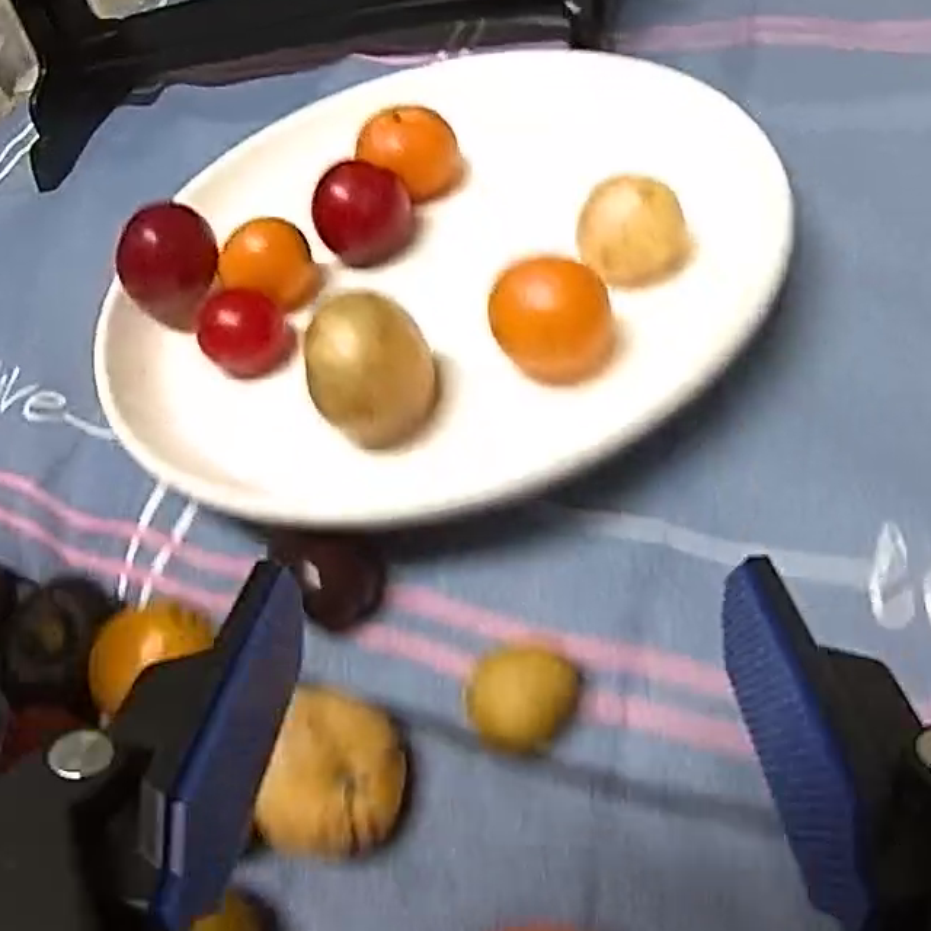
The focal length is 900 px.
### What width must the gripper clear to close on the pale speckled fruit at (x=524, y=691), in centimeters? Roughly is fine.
about 3 centimeters

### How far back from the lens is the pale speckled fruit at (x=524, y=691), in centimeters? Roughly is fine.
about 20 centimeters

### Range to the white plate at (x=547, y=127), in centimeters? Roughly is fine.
about 38 centimeters

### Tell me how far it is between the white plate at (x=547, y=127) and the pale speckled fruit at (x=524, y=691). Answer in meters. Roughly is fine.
about 0.25 meters

